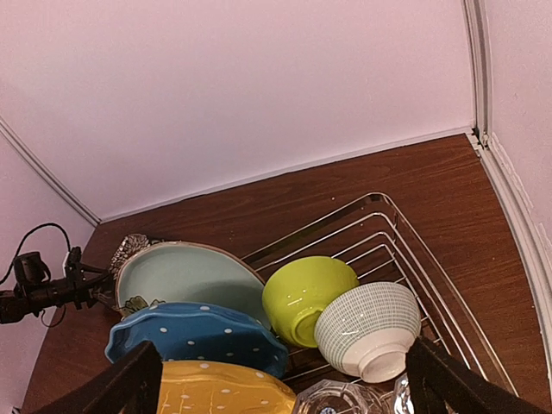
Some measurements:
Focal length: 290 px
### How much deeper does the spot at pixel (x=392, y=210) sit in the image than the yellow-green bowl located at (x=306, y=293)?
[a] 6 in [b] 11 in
a

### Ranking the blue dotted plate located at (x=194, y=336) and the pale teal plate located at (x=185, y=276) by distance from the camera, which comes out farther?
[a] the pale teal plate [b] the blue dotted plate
a

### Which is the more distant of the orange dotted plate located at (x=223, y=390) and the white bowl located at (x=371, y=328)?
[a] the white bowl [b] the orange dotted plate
a

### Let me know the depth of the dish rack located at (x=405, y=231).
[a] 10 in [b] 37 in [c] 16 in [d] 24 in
c

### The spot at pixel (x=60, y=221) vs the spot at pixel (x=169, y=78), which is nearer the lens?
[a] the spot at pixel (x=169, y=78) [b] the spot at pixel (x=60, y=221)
a

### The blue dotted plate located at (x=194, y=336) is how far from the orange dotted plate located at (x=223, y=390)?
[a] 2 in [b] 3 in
b

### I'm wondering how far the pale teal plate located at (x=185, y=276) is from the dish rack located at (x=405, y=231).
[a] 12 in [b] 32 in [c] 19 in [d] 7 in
a

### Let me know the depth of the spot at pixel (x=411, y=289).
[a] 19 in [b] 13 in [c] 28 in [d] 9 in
b

